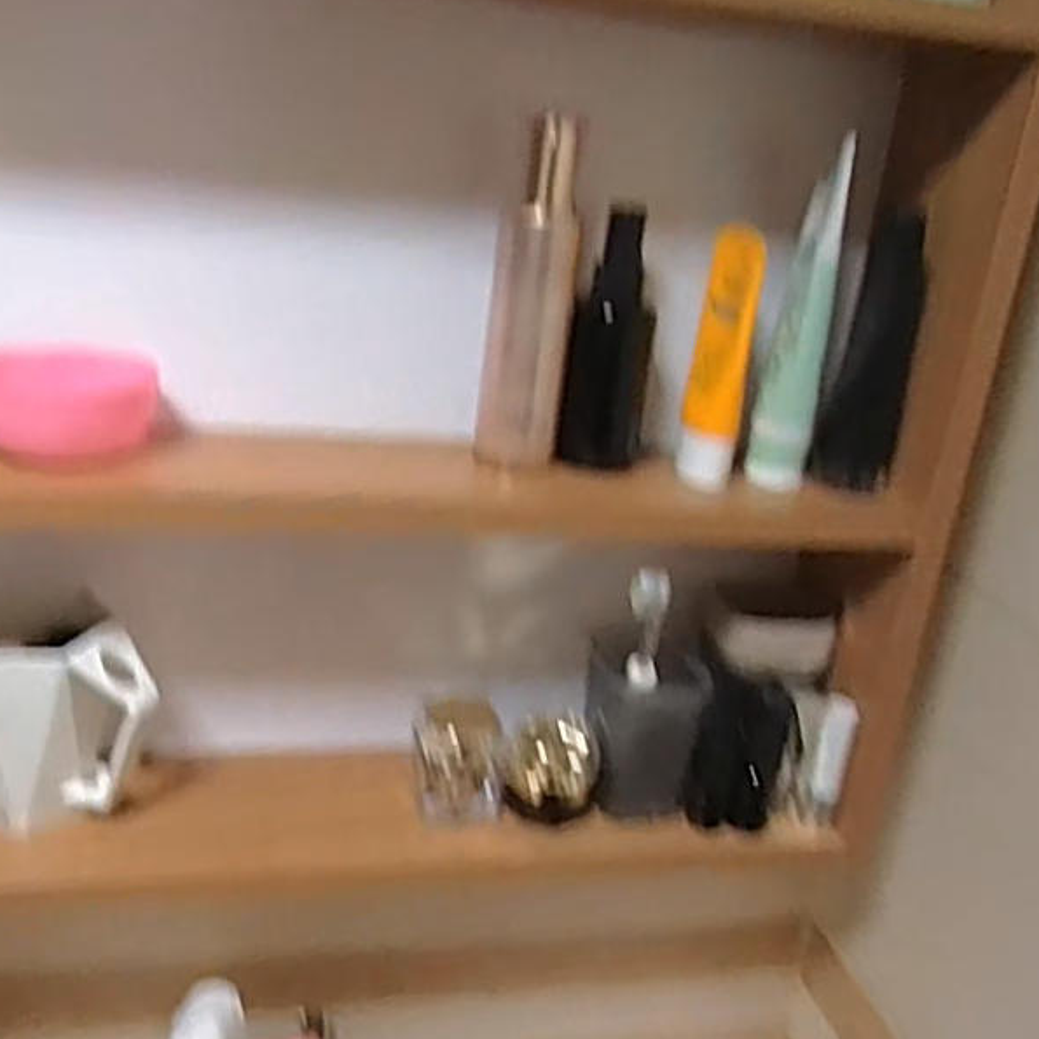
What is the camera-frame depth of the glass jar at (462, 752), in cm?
58.3
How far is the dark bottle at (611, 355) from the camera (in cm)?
52.7
